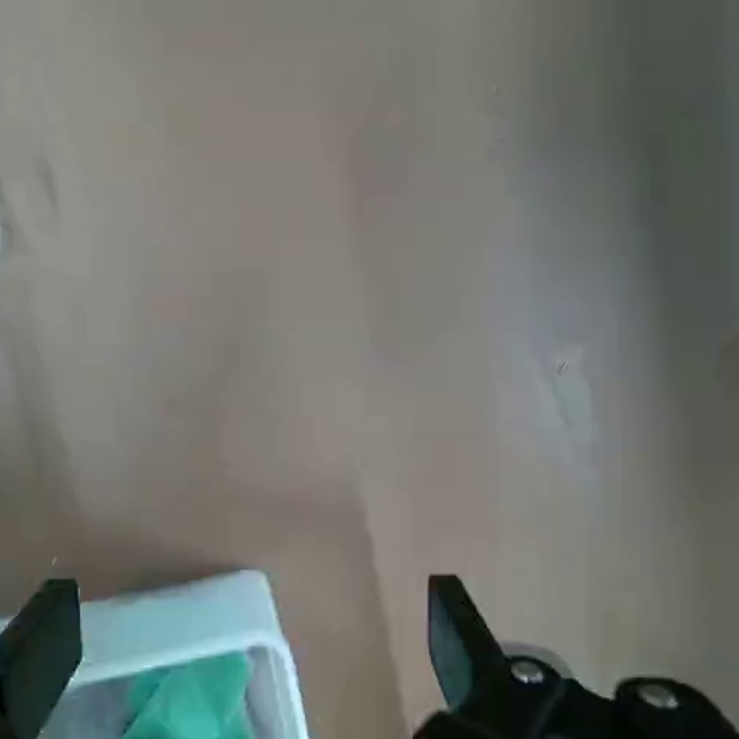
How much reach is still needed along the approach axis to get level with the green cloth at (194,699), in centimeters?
17.9 cm
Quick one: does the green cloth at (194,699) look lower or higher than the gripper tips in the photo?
lower
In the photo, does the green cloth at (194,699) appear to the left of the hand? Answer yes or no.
yes
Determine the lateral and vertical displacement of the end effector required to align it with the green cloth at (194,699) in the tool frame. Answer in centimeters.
5.0 cm left, 16.2 cm down
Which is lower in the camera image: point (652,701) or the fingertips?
point (652,701)
